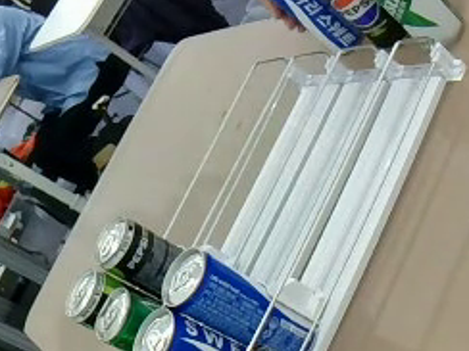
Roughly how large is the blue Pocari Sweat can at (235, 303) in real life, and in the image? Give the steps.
Physical span ≈ 12.9 cm
Edge pixels: (170, 270), (304, 338)
Span in the image = sqrt((304 - 170)^2 + (338 - 270)^2) = 150 px
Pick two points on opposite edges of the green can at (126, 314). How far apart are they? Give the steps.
Physical span ≈ 5.0 cm
Edge pixels: (110, 344), (138, 294)
Span in the image = sqrt((138 - 110)^2 + (344 - 294)^2) = 57 px
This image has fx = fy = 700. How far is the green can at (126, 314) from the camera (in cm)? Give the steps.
Depth = focal length * physical span / span in the image = 700 * 5.0 / 57 = 61.4 cm
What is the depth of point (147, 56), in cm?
313.5
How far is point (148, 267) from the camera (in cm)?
67.7
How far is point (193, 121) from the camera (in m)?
1.021
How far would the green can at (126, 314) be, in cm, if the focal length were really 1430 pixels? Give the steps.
Depth = focal length * physical span / span in the image = 1430 * 5.0 / 57 = 125.4 cm
